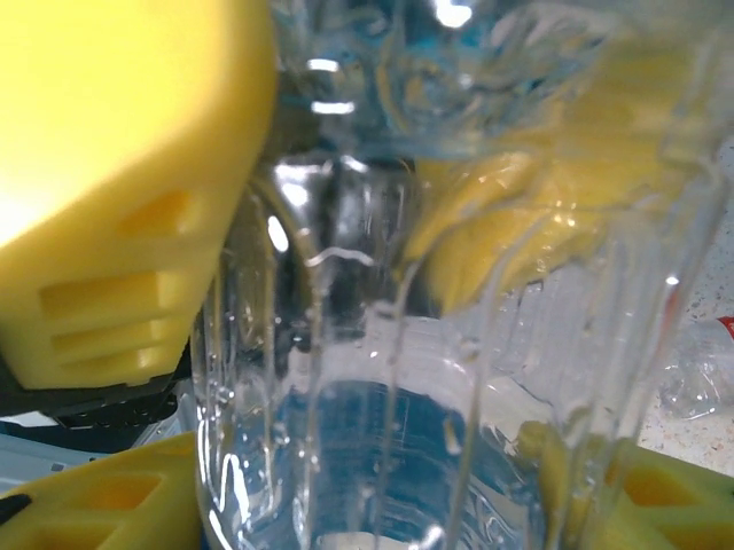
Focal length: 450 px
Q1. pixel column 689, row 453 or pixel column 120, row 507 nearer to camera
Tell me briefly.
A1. Should be pixel column 120, row 507.

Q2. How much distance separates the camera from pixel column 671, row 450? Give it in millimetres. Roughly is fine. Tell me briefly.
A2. The depth is 291 millimeters.

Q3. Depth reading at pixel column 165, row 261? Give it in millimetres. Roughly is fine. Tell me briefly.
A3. Close to 39 millimeters.

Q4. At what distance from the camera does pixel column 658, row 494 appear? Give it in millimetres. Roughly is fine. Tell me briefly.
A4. 69 millimeters, roughly.

